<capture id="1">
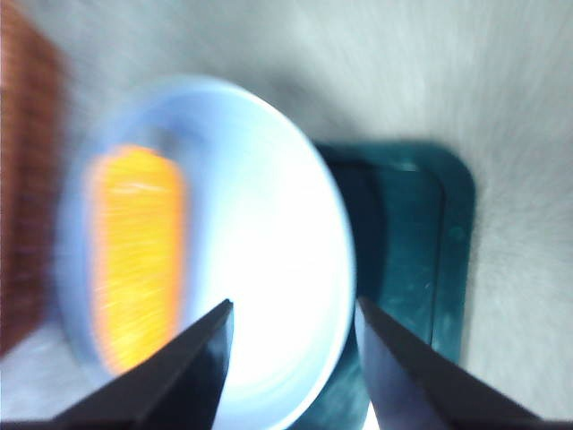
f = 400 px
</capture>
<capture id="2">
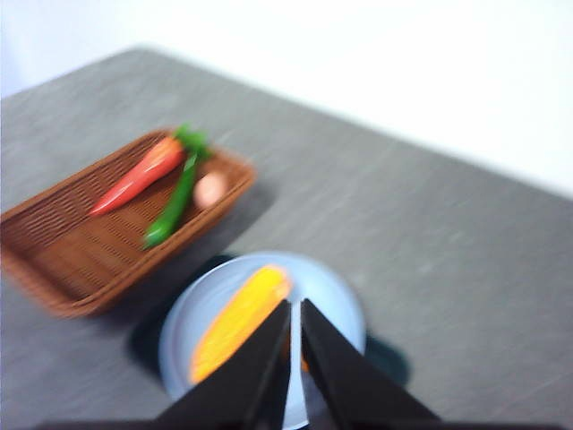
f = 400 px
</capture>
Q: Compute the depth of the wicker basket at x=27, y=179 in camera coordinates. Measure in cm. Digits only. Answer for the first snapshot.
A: 29.5
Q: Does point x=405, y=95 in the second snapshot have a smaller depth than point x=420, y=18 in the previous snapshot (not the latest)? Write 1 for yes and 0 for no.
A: 0
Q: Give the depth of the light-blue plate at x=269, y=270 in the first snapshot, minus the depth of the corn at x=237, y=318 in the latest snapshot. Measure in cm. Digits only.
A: -17.7
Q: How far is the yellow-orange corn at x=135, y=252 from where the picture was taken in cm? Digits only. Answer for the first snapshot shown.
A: 21.7
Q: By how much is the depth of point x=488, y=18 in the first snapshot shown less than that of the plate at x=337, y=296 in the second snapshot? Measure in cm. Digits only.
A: 27.7
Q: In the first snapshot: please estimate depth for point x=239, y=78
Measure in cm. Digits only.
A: 24.7
